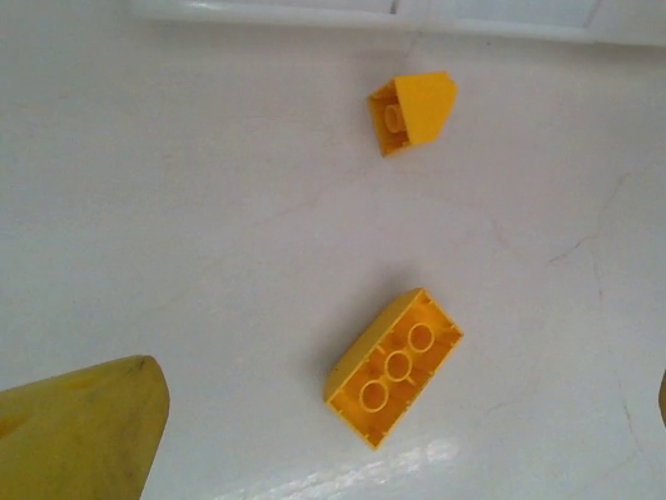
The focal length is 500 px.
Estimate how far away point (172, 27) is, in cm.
20.9
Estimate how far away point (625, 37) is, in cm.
28.8
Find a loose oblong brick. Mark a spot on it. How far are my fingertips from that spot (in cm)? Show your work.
Where the fingertips would meet: pixel (412, 381), depth ≈ 9.4 cm
Loose oblong brick: pixel (394, 368), depth ≈ 21.8 cm
Forward = object depth − fingertip depth = 21.8 − 9.4 = 12.4 cm
Right of the fingertips ≈ -0.6 cm
Down from the fingertips ≈ 4.1 cm
Distance = √(forward² + right² + down²) = √(12.4² + (-0.6)² + 4.1²) = 13.1 cm
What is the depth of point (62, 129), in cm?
18.7
